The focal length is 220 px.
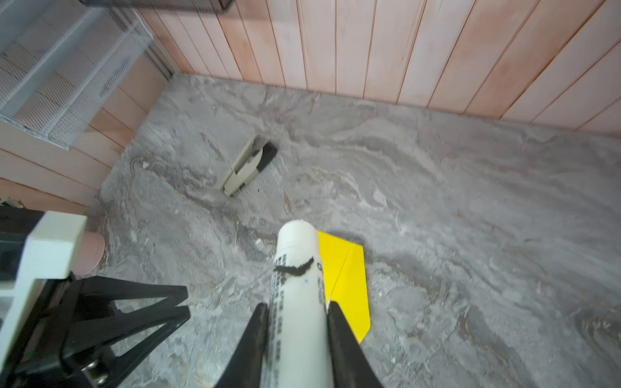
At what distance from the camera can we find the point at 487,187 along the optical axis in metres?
0.39

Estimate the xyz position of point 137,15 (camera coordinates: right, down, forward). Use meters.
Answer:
(-0.382, -0.398, 0.525)

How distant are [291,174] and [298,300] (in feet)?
1.32

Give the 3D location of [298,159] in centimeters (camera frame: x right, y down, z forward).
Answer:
(0.7, -6.5, 49.0)

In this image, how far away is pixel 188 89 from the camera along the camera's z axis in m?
0.66

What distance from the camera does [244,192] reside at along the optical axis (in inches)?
19.16

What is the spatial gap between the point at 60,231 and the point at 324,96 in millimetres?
521

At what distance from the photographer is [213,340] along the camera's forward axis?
0.39 metres

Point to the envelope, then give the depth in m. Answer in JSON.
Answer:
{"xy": [349, 285], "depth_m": 0.375}

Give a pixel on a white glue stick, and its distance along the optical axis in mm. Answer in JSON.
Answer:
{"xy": [299, 275], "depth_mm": 95}

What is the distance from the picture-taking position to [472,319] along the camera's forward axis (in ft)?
1.08

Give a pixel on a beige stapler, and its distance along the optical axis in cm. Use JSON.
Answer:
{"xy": [248, 168], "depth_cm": 47.7}

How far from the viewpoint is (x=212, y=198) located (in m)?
0.50

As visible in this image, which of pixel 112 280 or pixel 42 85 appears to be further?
pixel 42 85

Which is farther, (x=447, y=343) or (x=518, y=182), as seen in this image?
(x=518, y=182)

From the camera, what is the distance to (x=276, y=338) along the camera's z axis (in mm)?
76

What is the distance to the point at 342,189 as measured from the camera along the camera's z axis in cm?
44.4

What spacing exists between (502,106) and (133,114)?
0.95 m

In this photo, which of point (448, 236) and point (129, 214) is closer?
point (448, 236)

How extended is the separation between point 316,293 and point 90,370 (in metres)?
0.19
